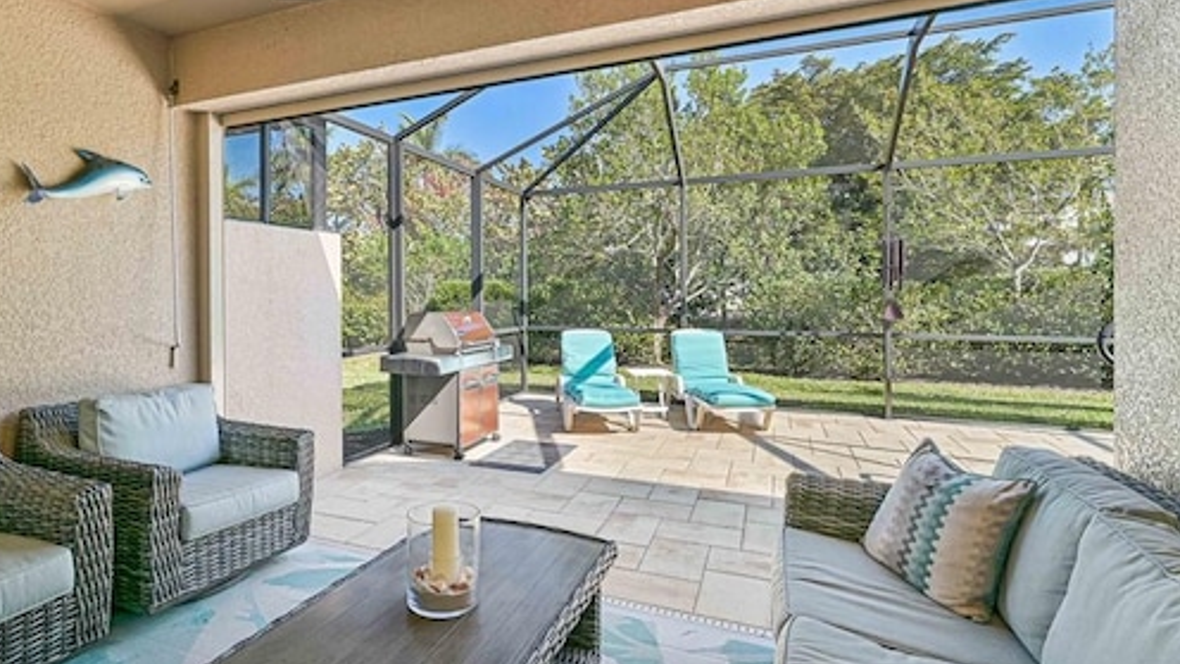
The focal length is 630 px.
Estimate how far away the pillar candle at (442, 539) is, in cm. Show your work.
Endpoints: (446, 505), (443, 581)
Actual span ≈ 21.6 cm
Span in pixels = √((446 - 443)² + (581 - 505)²) = 76 px
Depth = focal length · actual span / span in pixels = 630 · 21.6 / 76 = 179.1 cm
